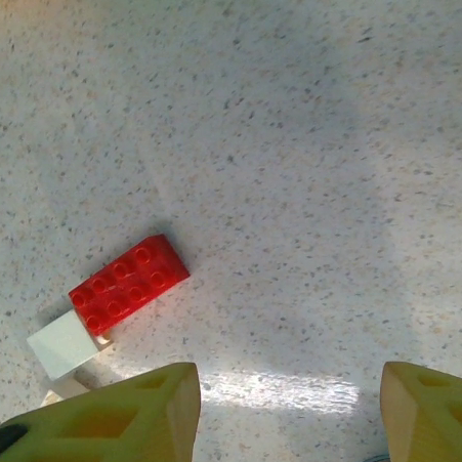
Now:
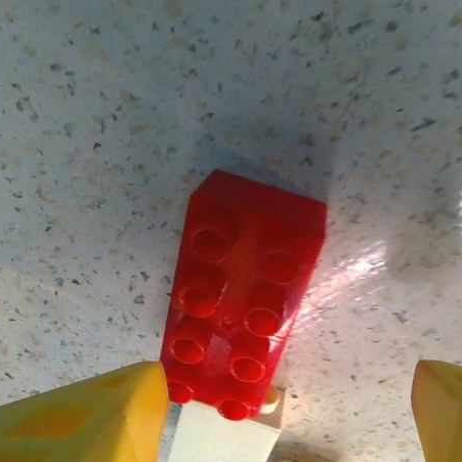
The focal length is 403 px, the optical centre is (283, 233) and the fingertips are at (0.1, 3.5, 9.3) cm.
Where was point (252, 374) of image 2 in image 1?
[114, 312]
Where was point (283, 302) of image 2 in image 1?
[148, 294]
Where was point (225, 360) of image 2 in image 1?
[109, 299]
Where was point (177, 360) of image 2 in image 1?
[91, 287]
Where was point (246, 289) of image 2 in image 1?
[139, 279]
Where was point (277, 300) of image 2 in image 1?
[146, 291]
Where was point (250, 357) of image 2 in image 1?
[119, 304]
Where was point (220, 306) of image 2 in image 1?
[125, 278]
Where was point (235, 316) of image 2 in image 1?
[127, 286]
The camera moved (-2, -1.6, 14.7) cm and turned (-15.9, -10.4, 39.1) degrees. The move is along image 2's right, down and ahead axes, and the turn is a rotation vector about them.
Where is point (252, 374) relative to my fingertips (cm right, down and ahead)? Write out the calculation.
Match in image 1: (114, 312)
Lens distortion: small
Corrected for the turn = (114, 312) rotated by (15.9, 10.4, -39.1) degrees = (239, 264)
Shift in y = 264 - 374 = -110 px
Pixels from centre = 264 - 233 = 31 px
Depth = (focal length * move down - pixels from centre * move ahead) / shift = (403 * (-1.6) - 31 * 14.7) / (-110) = (-644.8 - 455.7) / (-110) = -1100.5 / (-110) = 10.0 cm
Right of the camera = (x - centre x) * depth / focal length = (252 - 283) * 10.0 / 403 = -0.8 cm
Down from the camera = (y - centre y) * depth / focal length = (374 - 233) * 10.0 / 403 = 3.5 cm
Offset = (right, down, depth) - fingertips = (-0.8, 3.5, 10.0) - (0.1, 3.5, 9.3) = (-0.9, 0.0, 0.7) cm
Is that point where the fingertips would close? maybe
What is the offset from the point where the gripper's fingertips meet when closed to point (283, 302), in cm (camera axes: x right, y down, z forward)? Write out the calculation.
Match in image 1: (148, 294)
Lens distortion: small
Corrected for the turn = (148, 294) rotated by (15.9, 10.4, -39.1) degrees = (251, 233)
Shift in y = 233 - 302 = -69 px
Pixels from centre = 233 - 233 = 0 px
Depth = (focal length * move down - pixels from centre * move ahead) / shift = (403 * (-1.6) - 0 * 14.7) / (-69) = (-644.8 - 0) / (-69) = -644.8 / (-69) = 9.3 cm
Right of the camera = (x - centre x) * depth / focal length = (283 - 283) * 9.3 / 403 = 0.0 cm
Down from the camera = (y - centre y) * depth / focal length = (302 - 233) * 9.3 / 403 = 1.6 cm
Offset = (right, down, depth) - fingertips = (0.0, 1.6, 9.3) - (0.1, 3.5, 9.3) = (-0.1, -1.9, 0.0) cm
Is that point where the fingertips would close? maybe
